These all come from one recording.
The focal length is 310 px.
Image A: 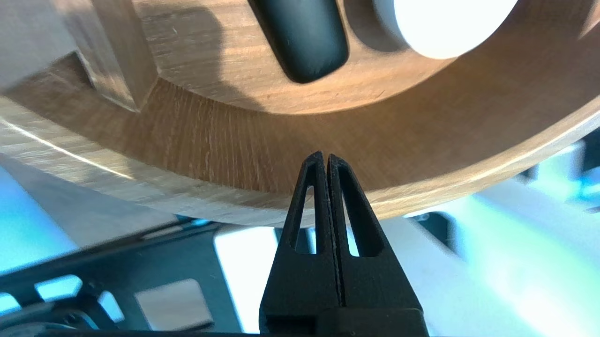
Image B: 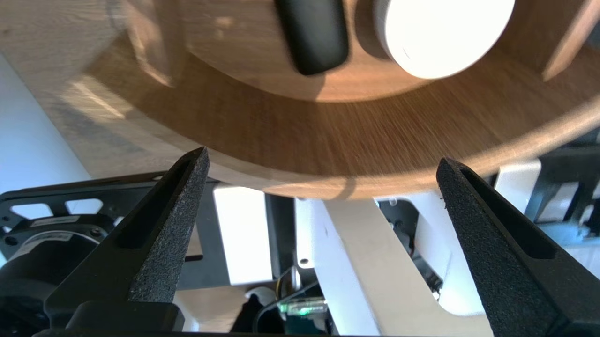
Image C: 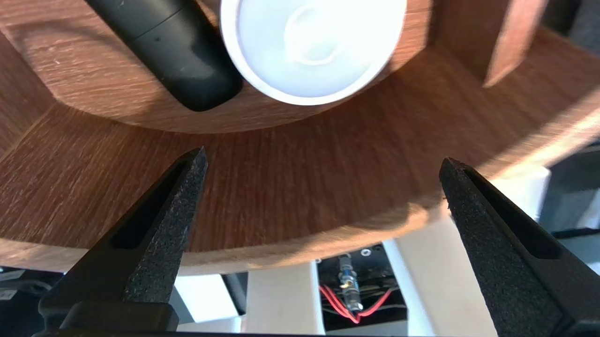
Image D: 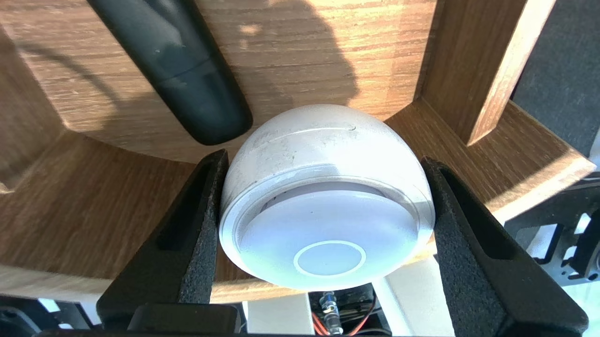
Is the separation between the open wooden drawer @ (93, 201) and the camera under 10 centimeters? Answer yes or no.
No.
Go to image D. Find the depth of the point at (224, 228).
10.3 centimeters.
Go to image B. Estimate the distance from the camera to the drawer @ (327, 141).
22.5 centimeters.
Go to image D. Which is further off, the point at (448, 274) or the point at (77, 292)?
The point at (77, 292).
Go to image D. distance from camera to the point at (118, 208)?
18.3 centimeters.
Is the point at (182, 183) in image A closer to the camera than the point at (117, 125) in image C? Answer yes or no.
Yes.
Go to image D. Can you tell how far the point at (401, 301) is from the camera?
20.6 centimeters.
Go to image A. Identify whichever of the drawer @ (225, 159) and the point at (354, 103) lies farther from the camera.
The point at (354, 103).
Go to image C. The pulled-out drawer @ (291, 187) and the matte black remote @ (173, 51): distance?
9.9 centimeters.
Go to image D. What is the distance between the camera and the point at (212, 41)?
17.1 centimeters.
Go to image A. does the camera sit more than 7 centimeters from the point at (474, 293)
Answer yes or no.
Yes.
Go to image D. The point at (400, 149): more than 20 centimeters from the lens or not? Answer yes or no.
No.
